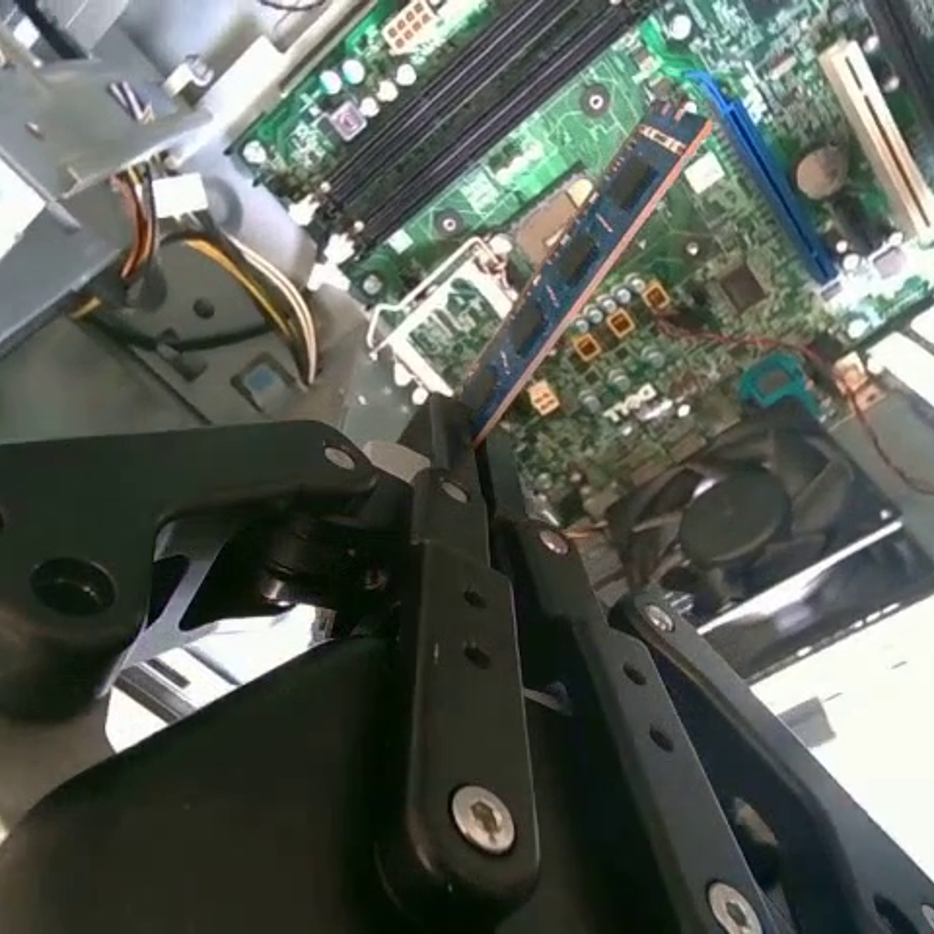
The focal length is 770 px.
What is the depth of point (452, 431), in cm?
14.4
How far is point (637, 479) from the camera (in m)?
0.39
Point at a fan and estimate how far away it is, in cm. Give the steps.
Location: (767, 501)
Edges: (635, 582), (841, 453)
Size in pixels = sqrt((841 - 635)^2 + (582 - 453)^2) = 243 px
True size: about 8.6 cm
Distance = focal length * true size / size in pixels = 770 * 8.6 / 243 = 27.3 cm
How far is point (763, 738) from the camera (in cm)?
9.5
